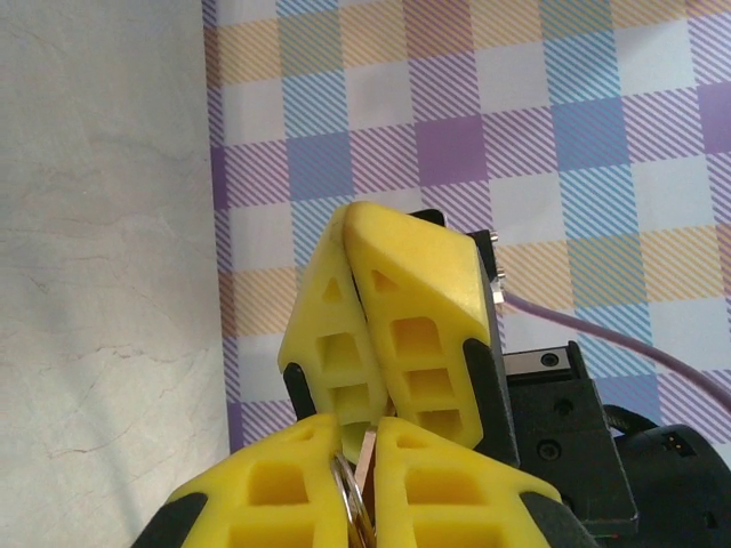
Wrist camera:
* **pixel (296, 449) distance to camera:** 0.076m.
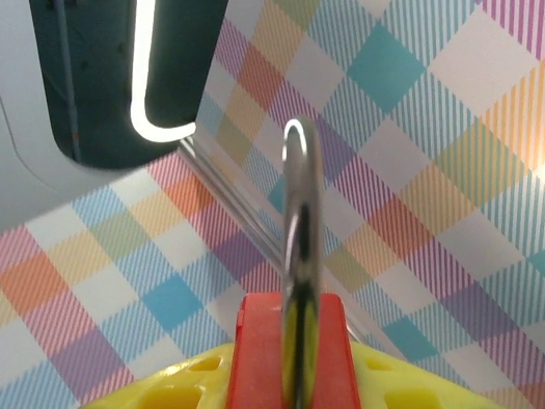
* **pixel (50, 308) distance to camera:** 0.607m.
